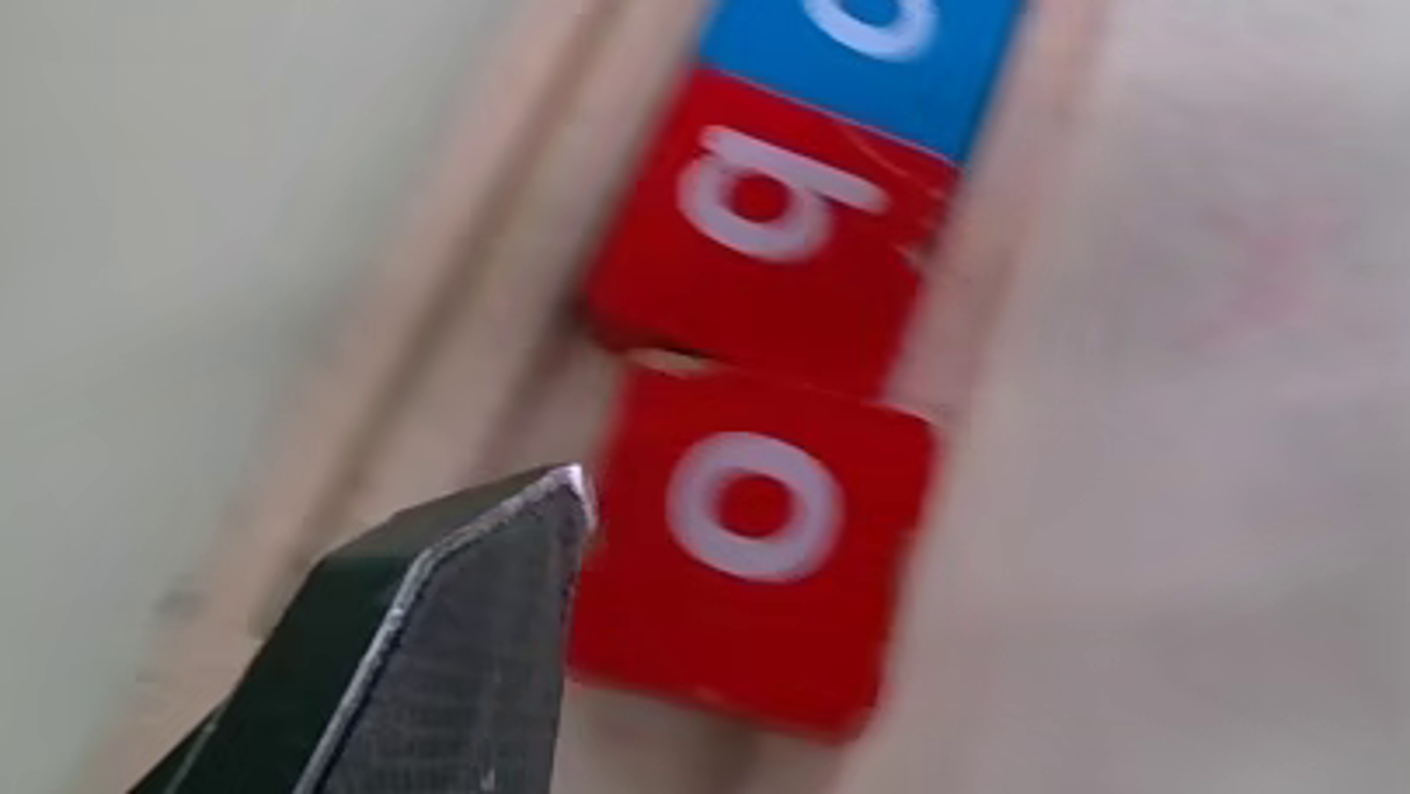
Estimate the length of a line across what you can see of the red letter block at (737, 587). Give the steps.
Real size ≈ 3.2 cm
Edges: (710, 708), (785, 386)
Size in pixels = √((785 − 710)² + (708 − 386)²) = 331 px
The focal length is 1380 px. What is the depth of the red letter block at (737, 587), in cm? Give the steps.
Depth = focal length × real size ÷ size in pixels = 1380 × 3.2 ÷ 331 = 13.3 cm
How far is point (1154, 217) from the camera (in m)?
0.16
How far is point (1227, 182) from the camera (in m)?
0.16
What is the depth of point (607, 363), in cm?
13.6
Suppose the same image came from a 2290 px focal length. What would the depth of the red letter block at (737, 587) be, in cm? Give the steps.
Depth = focal length × real size ÷ size in pixels = 2290 × 3.2 ÷ 331 = 22.1 cm
